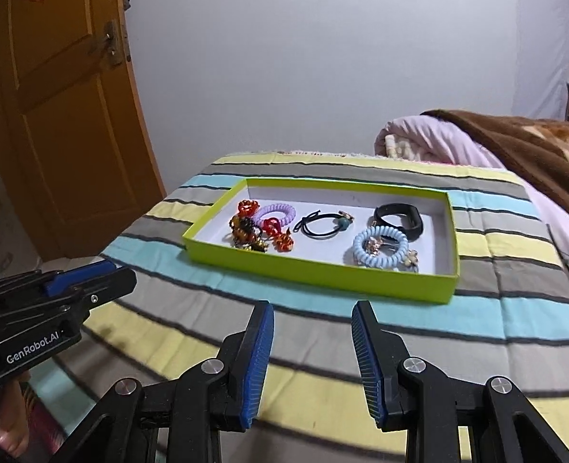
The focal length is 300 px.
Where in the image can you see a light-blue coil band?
(380, 248)

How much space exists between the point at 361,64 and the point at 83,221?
152.8cm

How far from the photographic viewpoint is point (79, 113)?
2.966ft

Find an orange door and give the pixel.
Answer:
[69,106]

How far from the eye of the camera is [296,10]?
103.2cm

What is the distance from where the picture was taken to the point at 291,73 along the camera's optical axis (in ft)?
3.948

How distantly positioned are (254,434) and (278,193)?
0.311 metres

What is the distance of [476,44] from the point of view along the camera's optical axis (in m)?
1.104

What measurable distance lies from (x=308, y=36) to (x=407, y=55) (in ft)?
1.622

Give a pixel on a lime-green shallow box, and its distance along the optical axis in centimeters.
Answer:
[313, 272], 25.7 centimeters

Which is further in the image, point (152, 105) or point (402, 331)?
point (152, 105)

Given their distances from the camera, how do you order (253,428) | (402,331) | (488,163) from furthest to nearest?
(488,163), (402,331), (253,428)

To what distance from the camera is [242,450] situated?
0.496ft

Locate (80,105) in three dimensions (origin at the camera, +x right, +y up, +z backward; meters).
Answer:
(-0.822, 0.497, -0.884)

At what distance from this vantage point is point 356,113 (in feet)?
4.360

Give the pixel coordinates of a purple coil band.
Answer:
(277, 214)

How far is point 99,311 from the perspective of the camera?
0.898 ft

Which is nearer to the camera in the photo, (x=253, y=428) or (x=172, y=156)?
(x=253, y=428)

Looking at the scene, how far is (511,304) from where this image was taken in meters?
0.201

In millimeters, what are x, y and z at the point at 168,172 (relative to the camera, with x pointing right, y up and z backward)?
(-608, 306, -1431)

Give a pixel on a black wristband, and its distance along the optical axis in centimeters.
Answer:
(401,216), 33.7 centimeters

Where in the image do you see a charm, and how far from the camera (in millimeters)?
(325, 224), 348 millimeters

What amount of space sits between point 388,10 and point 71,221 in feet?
6.055
